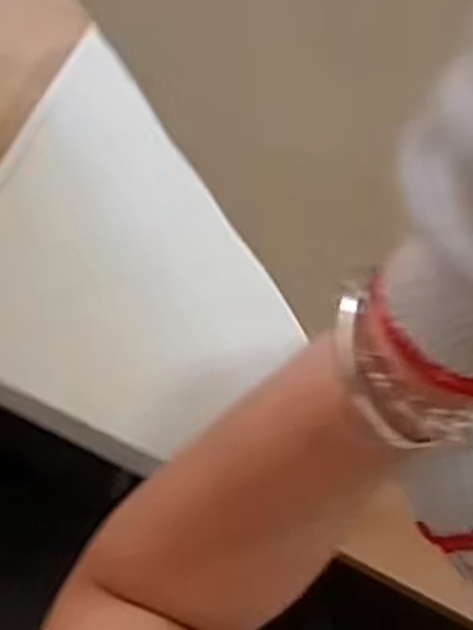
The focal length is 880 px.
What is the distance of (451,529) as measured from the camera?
0.367m

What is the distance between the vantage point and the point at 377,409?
0.286 metres

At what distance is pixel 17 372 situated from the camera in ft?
2.075

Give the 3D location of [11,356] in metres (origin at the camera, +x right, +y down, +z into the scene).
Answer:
(-0.169, 0.032, 0.638)

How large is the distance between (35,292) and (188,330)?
122mm

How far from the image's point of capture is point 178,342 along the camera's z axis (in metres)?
0.666

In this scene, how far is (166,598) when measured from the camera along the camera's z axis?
333 mm

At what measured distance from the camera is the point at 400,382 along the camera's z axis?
28.2 cm

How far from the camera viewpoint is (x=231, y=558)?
337 mm

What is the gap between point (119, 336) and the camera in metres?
0.662

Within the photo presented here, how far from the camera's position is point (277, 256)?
43.9 cm

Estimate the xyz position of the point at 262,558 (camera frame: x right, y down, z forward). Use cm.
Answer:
(1.0, 9.6, 33.9)

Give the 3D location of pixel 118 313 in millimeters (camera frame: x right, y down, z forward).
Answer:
(-92, 0, 670)

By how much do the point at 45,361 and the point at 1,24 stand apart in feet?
1.442

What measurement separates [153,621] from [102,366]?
0.342 meters
